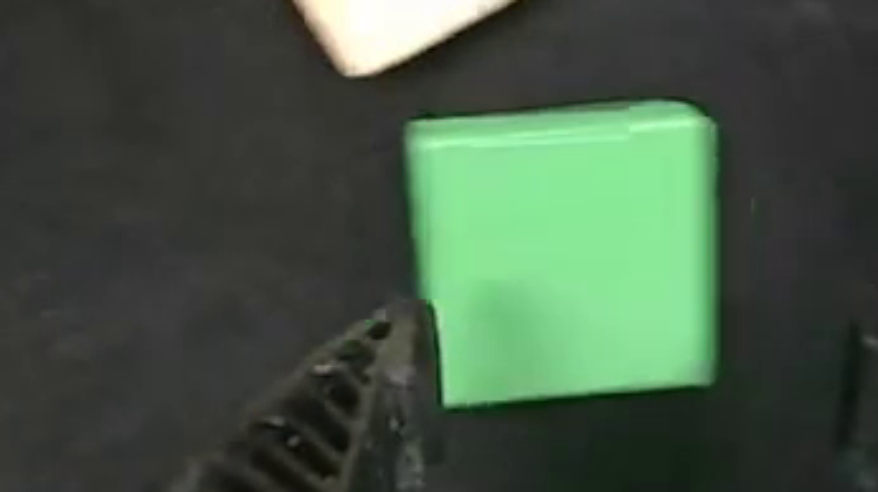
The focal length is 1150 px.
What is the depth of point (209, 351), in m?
0.145
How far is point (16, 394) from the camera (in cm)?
14.2
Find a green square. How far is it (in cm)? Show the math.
Location: (562, 221)
Opposite edges: (420, 265), (714, 241)
Size in the image = √((714 − 420)² + (265 − 241)²) = 295 px
Physical size ≈ 3.7 cm
Depth = focal length × physical size ÷ size in the image = 1150 × 3.7 ÷ 295 = 14.4 cm
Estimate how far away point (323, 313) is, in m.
0.146
